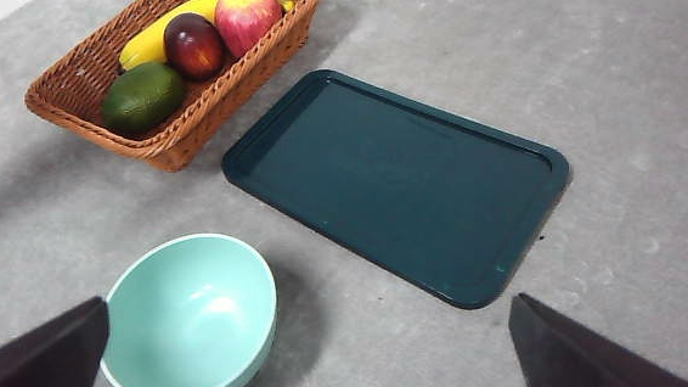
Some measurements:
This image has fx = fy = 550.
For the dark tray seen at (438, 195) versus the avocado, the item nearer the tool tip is the dark tray.
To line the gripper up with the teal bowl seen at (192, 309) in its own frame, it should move 3 in left and 7 in down.
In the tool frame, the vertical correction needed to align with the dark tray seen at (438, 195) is 4 in down.
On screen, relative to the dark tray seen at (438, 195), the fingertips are lower.
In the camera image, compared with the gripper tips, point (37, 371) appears lower.
